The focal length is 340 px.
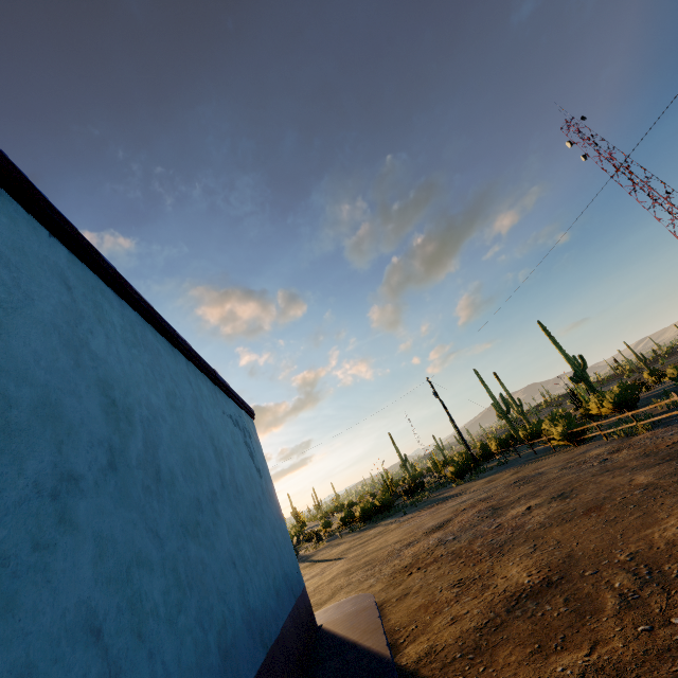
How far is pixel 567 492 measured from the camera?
28.1ft

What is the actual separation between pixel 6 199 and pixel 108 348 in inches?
52.4

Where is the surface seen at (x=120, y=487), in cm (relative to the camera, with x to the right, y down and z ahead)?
(-163, 111, 253)

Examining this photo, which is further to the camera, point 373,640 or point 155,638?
point 373,640

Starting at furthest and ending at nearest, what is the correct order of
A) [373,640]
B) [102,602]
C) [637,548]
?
[373,640], [637,548], [102,602]

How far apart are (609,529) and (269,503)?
6.00 metres

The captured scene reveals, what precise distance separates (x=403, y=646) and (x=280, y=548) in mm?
2817

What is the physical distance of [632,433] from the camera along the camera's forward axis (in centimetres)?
1416

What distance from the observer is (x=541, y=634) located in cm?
352

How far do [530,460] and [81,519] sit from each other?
24.2 meters

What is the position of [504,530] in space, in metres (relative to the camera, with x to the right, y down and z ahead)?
(3.76, 4.33, 7.68)

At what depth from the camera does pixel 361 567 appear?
11.3 metres

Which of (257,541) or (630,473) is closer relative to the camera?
(257,541)

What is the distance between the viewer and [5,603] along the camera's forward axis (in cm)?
147

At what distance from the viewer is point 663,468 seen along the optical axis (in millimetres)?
6887

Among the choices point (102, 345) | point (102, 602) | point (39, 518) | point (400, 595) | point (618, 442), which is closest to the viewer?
point (39, 518)

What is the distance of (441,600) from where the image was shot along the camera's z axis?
5.58 metres

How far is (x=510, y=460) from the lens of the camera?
26219 mm

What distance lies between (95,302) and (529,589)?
20.4 ft

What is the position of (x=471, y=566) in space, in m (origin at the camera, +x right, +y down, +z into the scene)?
(2.55, 4.36, 6.50)

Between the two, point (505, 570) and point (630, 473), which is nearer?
point (505, 570)

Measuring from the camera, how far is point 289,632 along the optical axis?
515cm

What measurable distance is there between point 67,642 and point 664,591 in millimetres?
4788
